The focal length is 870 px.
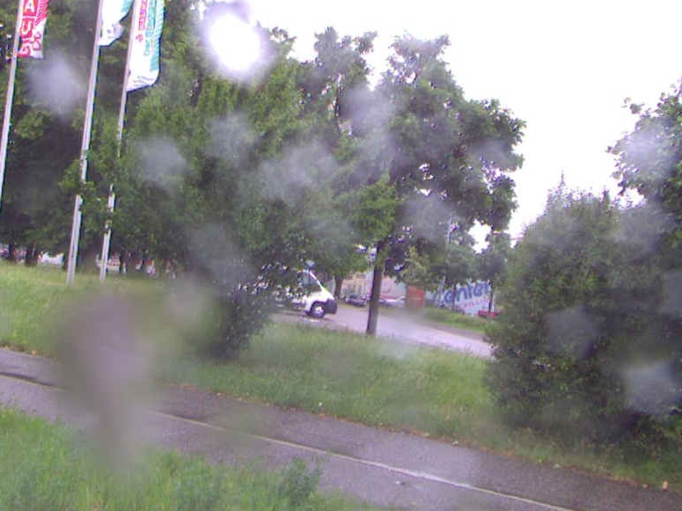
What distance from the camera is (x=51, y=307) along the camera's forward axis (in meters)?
16.8

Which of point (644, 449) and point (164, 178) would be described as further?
point (164, 178)

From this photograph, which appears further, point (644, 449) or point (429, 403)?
point (429, 403)

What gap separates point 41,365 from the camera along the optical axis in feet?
37.6

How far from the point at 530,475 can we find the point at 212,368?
5173 millimetres

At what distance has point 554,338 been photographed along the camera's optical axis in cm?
1025

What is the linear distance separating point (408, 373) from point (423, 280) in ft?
199

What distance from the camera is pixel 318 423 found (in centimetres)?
966

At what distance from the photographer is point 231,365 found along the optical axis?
1301cm

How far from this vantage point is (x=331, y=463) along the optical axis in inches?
298

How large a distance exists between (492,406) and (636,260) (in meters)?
3.28

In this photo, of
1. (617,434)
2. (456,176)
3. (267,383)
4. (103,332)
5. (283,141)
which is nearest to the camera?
(617,434)

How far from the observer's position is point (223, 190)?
12.1m

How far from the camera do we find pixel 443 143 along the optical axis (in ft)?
62.0

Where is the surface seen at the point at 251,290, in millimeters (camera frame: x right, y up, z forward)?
(-1419, -537, 13529)

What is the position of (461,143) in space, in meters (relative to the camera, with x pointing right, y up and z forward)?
(2.67, 2.38, 19.86)

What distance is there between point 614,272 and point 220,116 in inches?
212

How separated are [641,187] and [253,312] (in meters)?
5.89

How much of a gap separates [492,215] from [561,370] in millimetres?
11081

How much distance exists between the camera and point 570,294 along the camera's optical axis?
31.6 ft

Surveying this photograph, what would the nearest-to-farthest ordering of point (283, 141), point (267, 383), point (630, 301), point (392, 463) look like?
point (392, 463) → point (630, 301) → point (267, 383) → point (283, 141)

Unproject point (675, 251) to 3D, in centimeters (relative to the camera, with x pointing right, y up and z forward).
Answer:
(346, 2, 929)

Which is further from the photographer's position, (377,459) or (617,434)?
(617,434)
